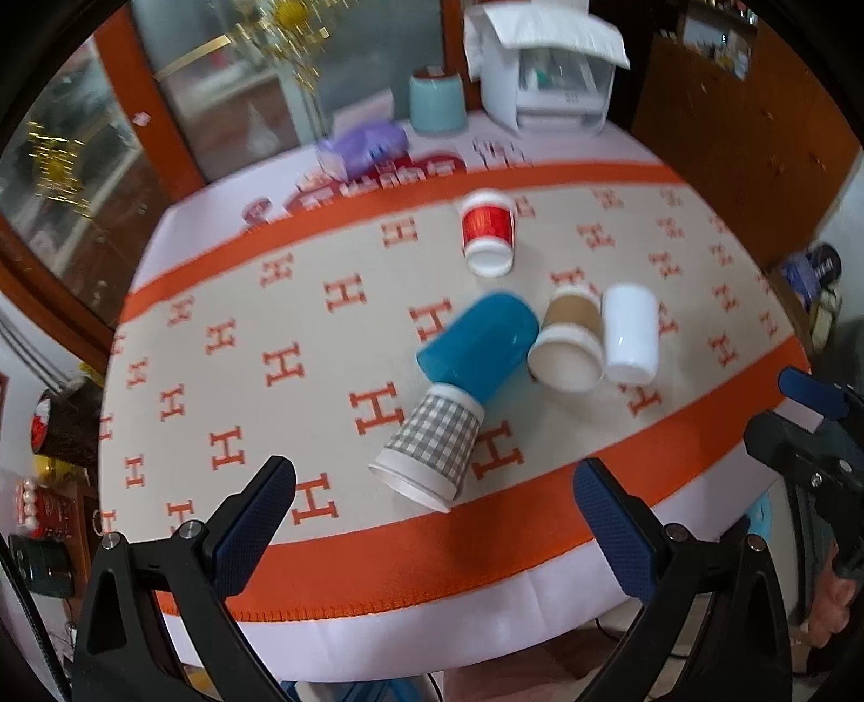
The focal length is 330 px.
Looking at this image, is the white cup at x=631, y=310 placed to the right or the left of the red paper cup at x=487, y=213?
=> right
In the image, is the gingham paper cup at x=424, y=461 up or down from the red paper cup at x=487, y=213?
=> down
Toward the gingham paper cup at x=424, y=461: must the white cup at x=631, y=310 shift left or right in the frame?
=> left
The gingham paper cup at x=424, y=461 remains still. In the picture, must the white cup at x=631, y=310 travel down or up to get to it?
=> down
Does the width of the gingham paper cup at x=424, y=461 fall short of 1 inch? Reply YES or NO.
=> NO
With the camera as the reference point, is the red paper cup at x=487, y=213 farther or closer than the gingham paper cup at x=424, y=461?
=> farther
